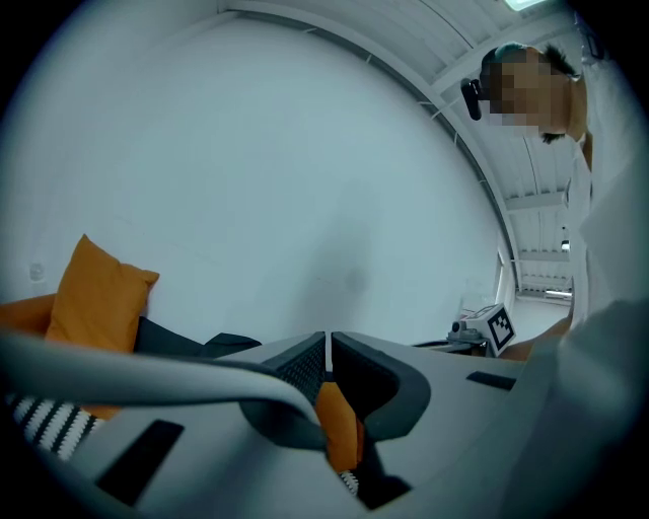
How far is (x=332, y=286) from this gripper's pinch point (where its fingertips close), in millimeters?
467

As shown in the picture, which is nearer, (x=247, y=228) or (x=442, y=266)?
(x=247, y=228)

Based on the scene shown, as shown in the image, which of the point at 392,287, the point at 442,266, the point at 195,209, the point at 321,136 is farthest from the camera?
the point at 442,266

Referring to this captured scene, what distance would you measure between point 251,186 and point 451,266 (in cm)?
124.7

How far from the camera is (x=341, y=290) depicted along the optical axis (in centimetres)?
58.7

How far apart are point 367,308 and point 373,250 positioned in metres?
0.252

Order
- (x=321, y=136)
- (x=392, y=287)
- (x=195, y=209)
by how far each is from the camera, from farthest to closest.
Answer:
(x=392, y=287) → (x=321, y=136) → (x=195, y=209)

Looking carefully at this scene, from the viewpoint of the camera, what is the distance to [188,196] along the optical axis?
0.383m

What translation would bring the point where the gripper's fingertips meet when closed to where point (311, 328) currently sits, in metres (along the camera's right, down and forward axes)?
(-0.059, 0.214, 0.435)

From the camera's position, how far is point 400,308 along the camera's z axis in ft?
2.300

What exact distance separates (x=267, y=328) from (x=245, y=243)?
0.302m

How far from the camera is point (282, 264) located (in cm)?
51.0

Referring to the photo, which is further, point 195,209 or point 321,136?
point 321,136

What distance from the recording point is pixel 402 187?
2.341 ft

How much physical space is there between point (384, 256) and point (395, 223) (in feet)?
0.591

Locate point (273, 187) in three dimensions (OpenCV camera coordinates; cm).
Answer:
(-18.3, -25.1, 49.4)

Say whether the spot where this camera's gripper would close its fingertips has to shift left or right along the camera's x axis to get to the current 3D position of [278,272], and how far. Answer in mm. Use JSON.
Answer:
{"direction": "left", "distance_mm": 167}

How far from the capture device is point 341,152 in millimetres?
590

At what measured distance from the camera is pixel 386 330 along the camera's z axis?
26.48 inches

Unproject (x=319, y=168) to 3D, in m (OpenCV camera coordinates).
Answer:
(-0.021, -0.356, 0.556)

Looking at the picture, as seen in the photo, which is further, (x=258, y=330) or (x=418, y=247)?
(x=418, y=247)

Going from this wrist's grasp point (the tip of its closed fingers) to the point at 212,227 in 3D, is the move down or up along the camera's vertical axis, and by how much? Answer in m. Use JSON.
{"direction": "up", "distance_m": 0.152}

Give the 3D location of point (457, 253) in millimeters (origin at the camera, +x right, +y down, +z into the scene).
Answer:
(982, -32, 927)

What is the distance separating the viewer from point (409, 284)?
72.2cm

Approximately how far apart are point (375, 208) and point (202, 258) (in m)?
0.701

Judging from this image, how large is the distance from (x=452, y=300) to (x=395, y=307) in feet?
2.065

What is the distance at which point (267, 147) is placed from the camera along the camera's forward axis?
18.75 inches
